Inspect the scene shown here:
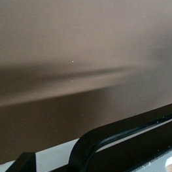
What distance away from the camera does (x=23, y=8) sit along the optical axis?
0.254 meters

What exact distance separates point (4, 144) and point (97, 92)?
13.7 centimetres

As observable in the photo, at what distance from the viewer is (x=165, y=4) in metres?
0.378

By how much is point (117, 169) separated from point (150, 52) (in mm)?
251

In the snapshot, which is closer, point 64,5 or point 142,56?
point 64,5

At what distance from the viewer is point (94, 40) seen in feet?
1.073

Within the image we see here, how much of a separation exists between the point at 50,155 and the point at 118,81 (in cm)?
20.2

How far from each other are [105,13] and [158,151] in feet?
0.586

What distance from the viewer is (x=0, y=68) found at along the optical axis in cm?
27.2

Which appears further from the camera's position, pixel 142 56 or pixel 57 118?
pixel 142 56

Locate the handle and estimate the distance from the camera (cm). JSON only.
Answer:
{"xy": [131, 133], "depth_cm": 21.3}

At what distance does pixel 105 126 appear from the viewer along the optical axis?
0.209 meters

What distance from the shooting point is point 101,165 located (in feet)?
0.678

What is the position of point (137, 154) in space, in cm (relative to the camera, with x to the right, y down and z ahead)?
(4.6, 6.0, 22.5)

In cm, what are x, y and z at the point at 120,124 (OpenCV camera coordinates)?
(2.9, 3.2, 21.4)

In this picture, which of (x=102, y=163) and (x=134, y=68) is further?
(x=134, y=68)

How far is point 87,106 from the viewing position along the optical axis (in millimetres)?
381

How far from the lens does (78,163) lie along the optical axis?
18.8 centimetres
